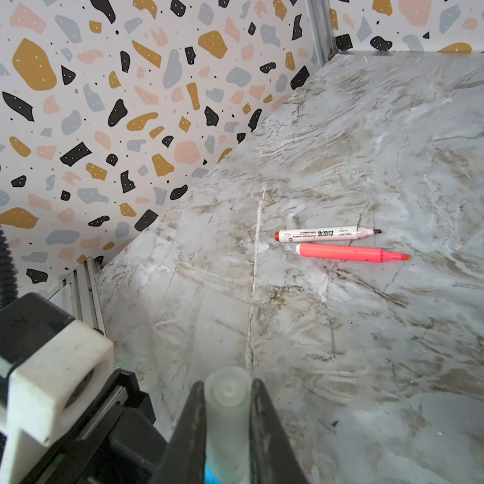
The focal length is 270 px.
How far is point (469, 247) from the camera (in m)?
0.274
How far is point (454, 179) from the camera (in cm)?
32.2
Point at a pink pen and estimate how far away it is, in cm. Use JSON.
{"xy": [349, 253], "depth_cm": 31.8}
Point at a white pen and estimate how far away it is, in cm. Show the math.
Position in the image: (322, 234)
Edge pixels: (275, 237), (380, 231)
Size in the image = sqrt((380 - 275)**2 + (237 - 231)**2) = 105 px
Actual size ~ 12.9 cm
Distance = focal length * actual size / size in the image = 270 * 12.9 / 105 = 33.2 cm
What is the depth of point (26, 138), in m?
0.475
